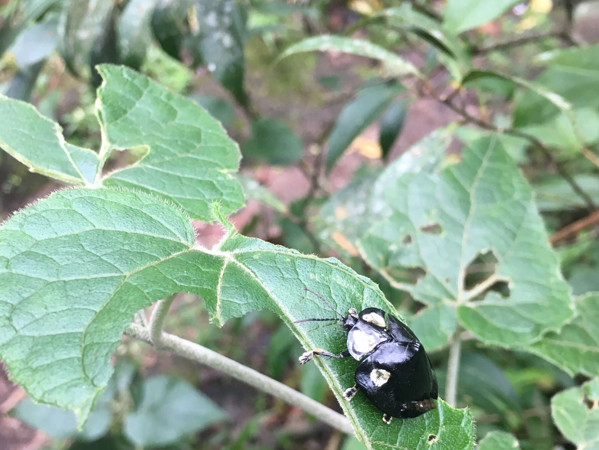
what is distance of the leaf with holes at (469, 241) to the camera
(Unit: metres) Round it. 0.11 m.
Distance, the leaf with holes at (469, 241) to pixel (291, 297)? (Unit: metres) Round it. 0.05 m.
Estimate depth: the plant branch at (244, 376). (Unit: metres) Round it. 0.08 m.
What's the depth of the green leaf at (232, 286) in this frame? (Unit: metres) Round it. 0.06 m.
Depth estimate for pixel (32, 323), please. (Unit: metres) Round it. 0.06 m.
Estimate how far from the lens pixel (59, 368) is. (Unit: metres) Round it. 0.06 m.
